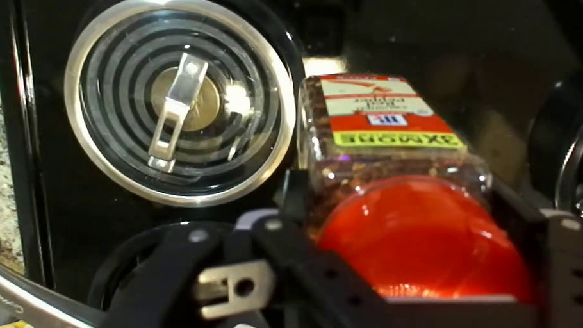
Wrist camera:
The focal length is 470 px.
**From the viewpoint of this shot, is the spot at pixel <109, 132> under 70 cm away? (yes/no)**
yes

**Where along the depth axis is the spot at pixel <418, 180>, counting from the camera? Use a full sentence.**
From the lens, the spot at pixel <418, 180> is about 13.6 cm away.

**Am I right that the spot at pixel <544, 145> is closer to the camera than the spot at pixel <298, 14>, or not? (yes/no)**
no

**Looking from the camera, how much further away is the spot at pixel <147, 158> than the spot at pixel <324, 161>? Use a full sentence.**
Subtracting the depth of the spot at pixel <324, 161> from that of the spot at pixel <147, 158> gives 24.6 cm.

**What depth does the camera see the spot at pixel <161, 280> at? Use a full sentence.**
The distance from the camera to the spot at pixel <161, 280> comes out to 10.1 cm.

